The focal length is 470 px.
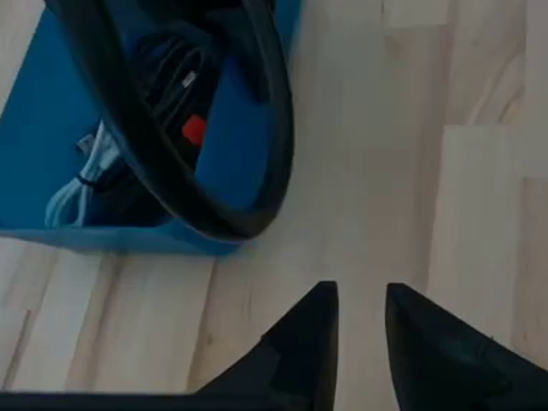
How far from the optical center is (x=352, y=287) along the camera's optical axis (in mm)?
275

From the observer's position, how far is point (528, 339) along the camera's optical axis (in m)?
0.230

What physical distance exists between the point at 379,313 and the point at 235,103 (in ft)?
0.502

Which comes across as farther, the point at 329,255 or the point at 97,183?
the point at 97,183

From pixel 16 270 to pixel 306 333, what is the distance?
360 mm

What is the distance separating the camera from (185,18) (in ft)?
0.811

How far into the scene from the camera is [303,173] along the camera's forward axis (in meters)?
0.315

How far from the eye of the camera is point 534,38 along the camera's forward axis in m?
0.291

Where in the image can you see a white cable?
(77,201)

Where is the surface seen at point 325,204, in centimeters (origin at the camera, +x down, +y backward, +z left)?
(-0.1, -30.1, -3.4)

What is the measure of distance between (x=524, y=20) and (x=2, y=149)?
36.8cm

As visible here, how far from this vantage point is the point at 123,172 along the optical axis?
33.3cm

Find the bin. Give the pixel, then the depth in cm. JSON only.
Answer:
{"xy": [19, 193], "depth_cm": 35.8}

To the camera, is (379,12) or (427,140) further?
(379,12)

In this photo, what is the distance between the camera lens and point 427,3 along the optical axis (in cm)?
33.0

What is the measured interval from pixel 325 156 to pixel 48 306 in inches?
8.91

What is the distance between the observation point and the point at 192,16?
25.0 centimetres

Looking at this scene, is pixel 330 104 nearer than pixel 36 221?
Yes

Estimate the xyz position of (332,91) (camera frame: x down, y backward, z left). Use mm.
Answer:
(-80, -331, -42)
